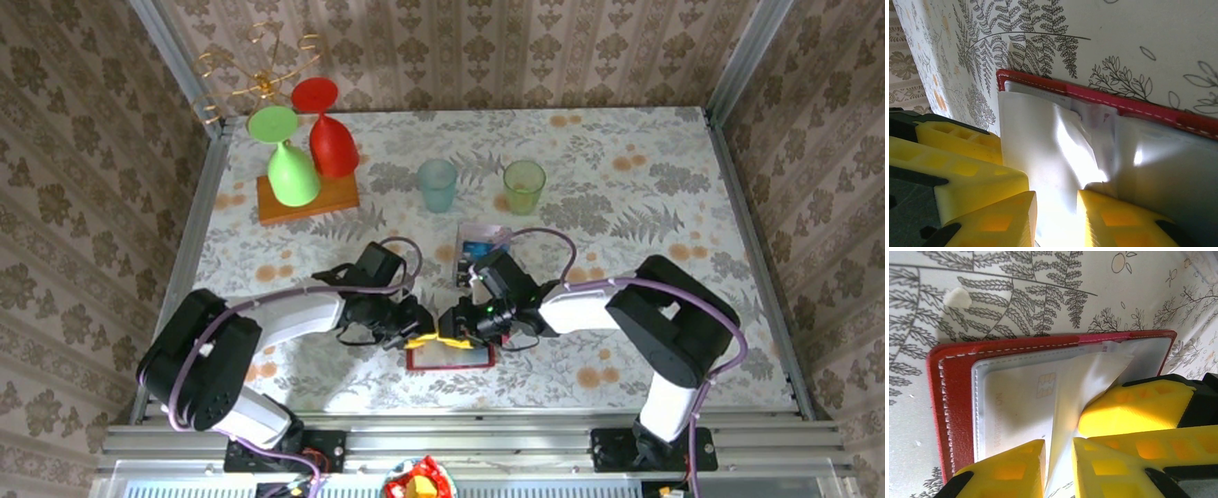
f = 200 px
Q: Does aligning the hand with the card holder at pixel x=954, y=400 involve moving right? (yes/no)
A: No.
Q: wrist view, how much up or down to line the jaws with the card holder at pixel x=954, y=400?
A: 1.3 inches up.
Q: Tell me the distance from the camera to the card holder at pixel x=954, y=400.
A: 2.7 inches.
